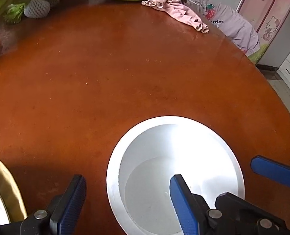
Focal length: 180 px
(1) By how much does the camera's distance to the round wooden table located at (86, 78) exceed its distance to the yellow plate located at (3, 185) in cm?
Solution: 14.0 cm
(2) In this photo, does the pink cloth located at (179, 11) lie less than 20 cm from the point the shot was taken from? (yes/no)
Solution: No
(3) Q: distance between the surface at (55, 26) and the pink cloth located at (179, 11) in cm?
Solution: 31.8 cm
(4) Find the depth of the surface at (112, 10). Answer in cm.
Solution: 39.0 cm
